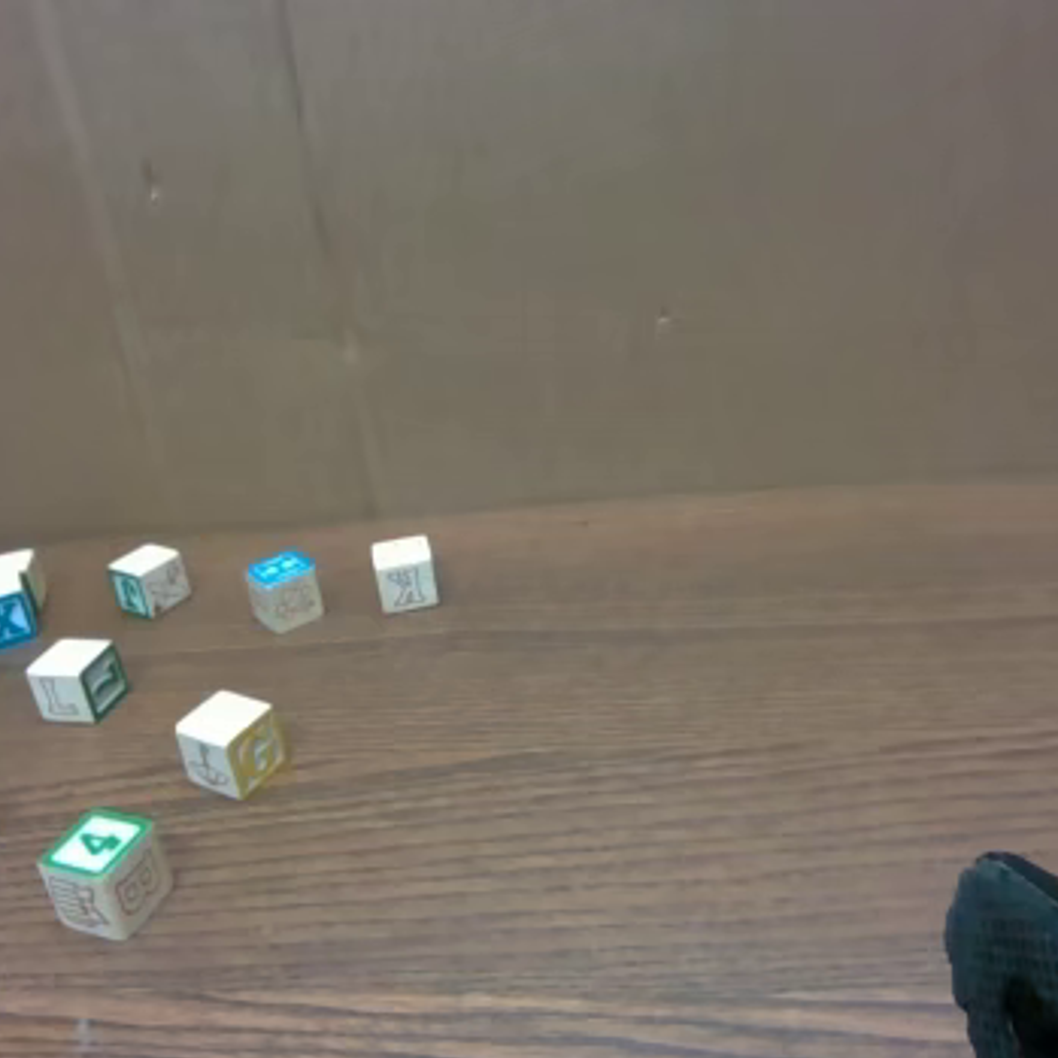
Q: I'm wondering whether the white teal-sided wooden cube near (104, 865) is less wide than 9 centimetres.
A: Yep.
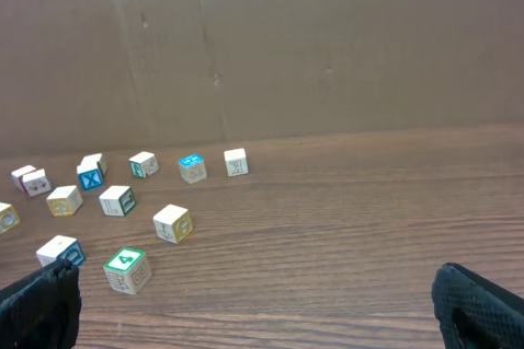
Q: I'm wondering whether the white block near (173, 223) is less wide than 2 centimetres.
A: Nope.
